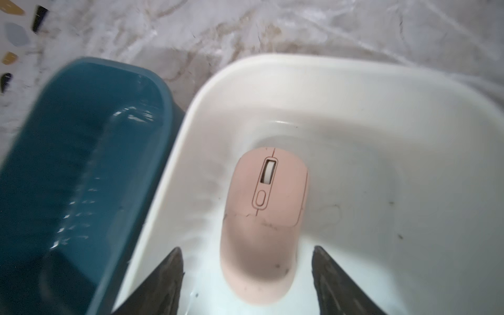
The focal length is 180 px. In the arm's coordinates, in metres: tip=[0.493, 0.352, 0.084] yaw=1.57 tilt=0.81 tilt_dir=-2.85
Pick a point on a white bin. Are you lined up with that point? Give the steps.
White bin: at (327, 71)
Spot straight below the gripper: (257, 251)
Error right in the image ≈ 0.048 m
Error up in the image ≈ 0.094 m
Image right, in the arm's axes = (cos(yaw), sin(yaw)) = (cos(1.57), sin(1.57)) = (0.001, 1.000)
Image up, in the arm's axes = (-sin(yaw), cos(yaw)) = (-1.000, 0.001)
Move = error right · image right + error up · image up = 0.048 · (0.001, 1.000) + 0.094 · (-1.000, 0.001) = (-0.094, 0.048) m
Target = tip + move = (0.493, 0.352) + (-0.094, 0.048) = (0.399, 0.400) m
Distance to move = √((-0.094)² + 0.048²) = 0.106 m
Lined up (within 0.02 m)? 0.106 ≥ 0.02, so no
